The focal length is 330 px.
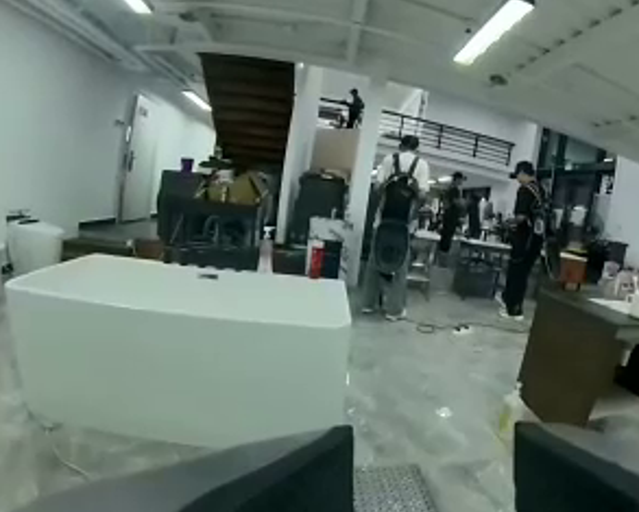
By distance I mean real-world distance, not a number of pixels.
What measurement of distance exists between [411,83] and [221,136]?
312.8 cm

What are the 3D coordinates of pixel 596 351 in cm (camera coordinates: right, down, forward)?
(95.0, 35.1, 84.8)

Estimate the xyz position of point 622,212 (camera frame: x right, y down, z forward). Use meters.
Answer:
(5.976, -0.999, 4.715)

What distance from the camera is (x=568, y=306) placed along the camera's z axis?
3.385ft

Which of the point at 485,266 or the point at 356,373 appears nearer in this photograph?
the point at 356,373

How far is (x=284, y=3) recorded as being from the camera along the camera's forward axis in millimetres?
2949

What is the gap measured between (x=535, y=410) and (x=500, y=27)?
2663 millimetres

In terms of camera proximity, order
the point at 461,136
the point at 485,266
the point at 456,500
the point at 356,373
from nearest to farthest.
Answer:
the point at 456,500
the point at 356,373
the point at 485,266
the point at 461,136

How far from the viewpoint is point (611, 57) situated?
205.0 centimetres

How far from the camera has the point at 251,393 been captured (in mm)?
1215

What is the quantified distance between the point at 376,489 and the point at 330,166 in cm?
492.3

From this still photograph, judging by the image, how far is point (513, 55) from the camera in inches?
110.36

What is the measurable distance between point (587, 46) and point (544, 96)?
1.878 meters

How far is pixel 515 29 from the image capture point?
2.351 metres

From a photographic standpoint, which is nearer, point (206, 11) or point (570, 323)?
point (570, 323)

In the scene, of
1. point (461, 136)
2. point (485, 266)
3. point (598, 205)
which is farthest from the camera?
point (461, 136)

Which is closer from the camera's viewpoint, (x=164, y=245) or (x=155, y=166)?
(x=164, y=245)

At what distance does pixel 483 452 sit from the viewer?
3.897 feet

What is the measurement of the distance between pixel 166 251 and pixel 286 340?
105.8 centimetres

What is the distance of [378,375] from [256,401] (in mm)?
936

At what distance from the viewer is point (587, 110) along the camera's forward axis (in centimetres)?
338.3

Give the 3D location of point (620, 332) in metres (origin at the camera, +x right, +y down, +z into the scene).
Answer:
(0.992, 0.266, 0.777)

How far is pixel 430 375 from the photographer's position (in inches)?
75.91
